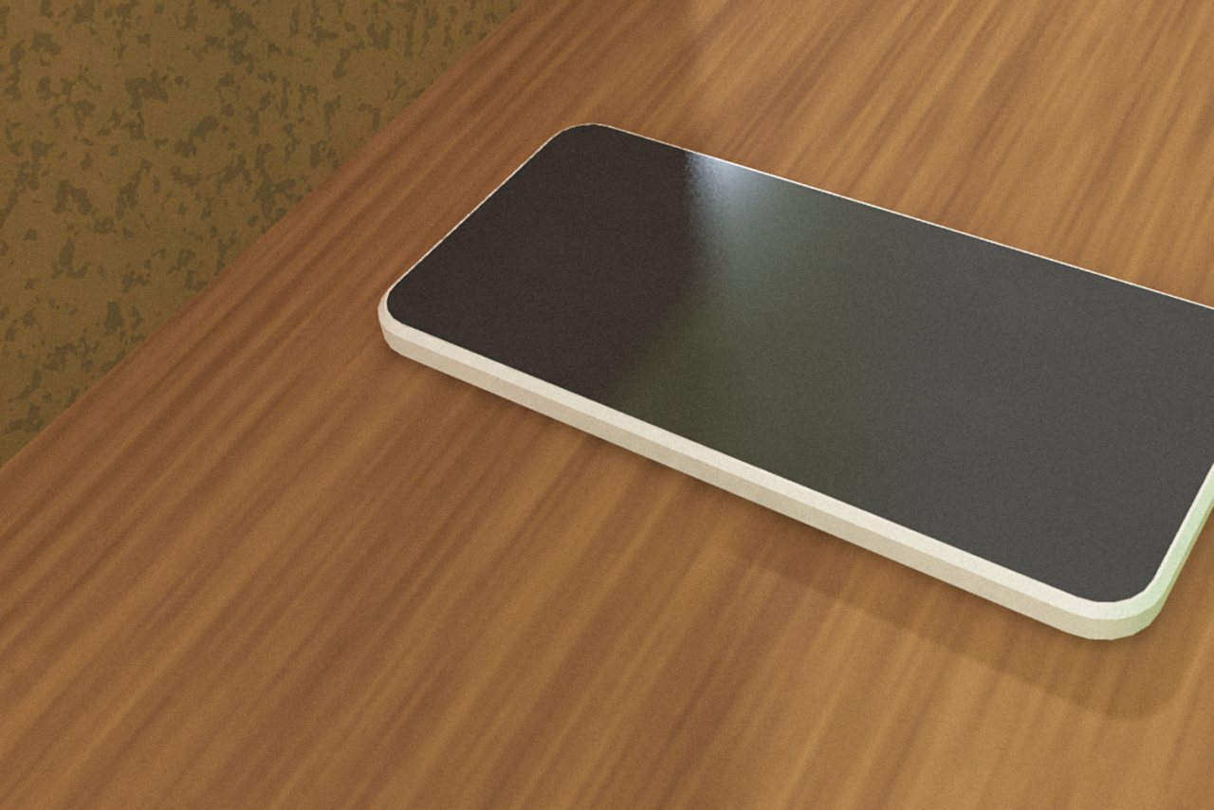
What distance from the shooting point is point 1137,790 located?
0.211 m

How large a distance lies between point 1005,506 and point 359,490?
0.110 metres

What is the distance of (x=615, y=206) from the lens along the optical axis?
30.3cm

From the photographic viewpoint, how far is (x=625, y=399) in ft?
0.868

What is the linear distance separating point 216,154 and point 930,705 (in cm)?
17.7

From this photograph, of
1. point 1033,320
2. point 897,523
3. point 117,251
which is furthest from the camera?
point 117,251

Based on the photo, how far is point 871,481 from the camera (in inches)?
9.65

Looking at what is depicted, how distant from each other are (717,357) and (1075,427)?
0.062 meters

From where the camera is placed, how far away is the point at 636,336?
0.276 metres

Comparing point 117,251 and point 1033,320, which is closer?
point 1033,320

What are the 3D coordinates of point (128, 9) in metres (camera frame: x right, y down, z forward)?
(-0.087, -0.072, 0.274)

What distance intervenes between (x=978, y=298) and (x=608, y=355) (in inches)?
2.66

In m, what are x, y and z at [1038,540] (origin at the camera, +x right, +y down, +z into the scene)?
(0.066, 0.021, 0.233)

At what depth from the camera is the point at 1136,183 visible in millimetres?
303

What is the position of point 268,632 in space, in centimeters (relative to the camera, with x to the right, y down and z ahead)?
(-5.5, 3.7, 24.8)

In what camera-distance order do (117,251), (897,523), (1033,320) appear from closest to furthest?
1. (897,523)
2. (1033,320)
3. (117,251)

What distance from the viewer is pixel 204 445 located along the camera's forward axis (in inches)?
11.02

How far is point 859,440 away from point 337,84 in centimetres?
14.7

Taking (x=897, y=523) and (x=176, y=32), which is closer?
(x=897, y=523)

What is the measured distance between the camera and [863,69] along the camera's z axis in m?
0.342

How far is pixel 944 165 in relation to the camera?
314 mm

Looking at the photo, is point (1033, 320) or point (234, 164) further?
point (234, 164)

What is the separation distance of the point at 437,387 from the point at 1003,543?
0.109 metres
